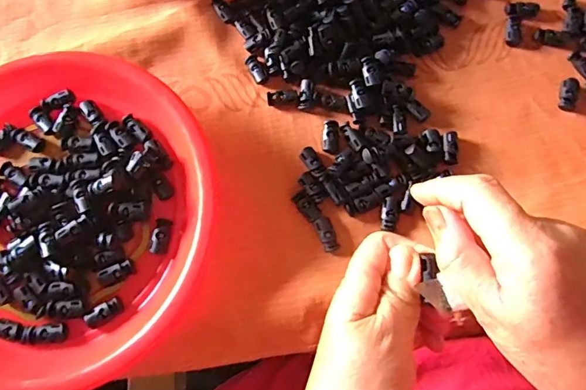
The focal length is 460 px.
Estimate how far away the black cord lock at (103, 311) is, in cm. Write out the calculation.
Edges: (85, 324), (122, 301)
Actual size ≈ 3.2 cm
Size in the image = √((122 − 85)² + (324 − 301)²) = 44 px
Distance = focal length × actual size / size in the image = 460 × 3.2 / 44 = 33.5 cm
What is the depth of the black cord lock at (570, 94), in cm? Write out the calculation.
Edges: (572, 77), (566, 111)
Actual size ≈ 3.0 cm
Size in the image = √((572 − 566)² + (111 − 77)²) = 35 px
Distance = focal length × actual size / size in the image = 460 × 3.0 / 35 = 39.4 cm
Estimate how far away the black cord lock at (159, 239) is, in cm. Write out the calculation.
Edges: (165, 218), (155, 255)
Actual size ≈ 2.9 cm
Size in the image = √((165 − 155)² + (255 − 218)²) = 38 px
Distance = focal length × actual size / size in the image = 460 × 2.9 / 38 = 35.1 cm
